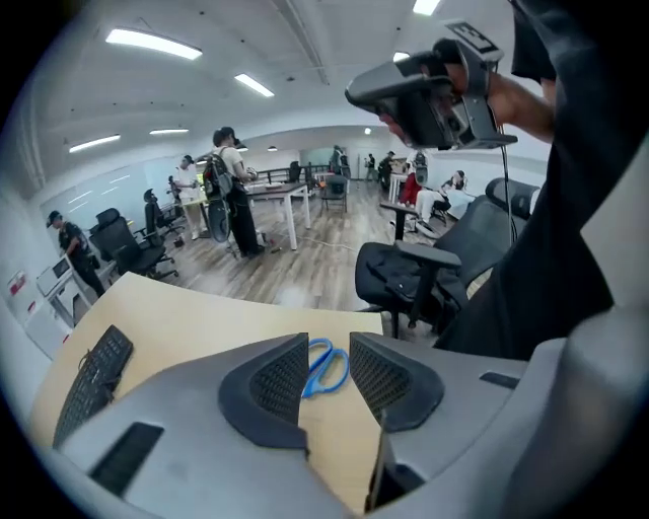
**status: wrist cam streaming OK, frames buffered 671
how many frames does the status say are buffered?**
The status says 671 frames are buffered.

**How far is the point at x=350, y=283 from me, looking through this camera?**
137.3 cm

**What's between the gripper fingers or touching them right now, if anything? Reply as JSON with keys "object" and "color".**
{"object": "scissors", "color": "blue"}

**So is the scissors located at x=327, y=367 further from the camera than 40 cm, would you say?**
No

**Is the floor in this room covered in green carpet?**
No, it's wood-look flooring.

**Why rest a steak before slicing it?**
Resting lets the juices settle back into the meat so less runs out when you cut it.

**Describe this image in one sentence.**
A fisheye view over a light wood desk looks out on a bright, white-walled room with office chairs, tables and several people standing around.

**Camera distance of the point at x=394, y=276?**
68.9 cm

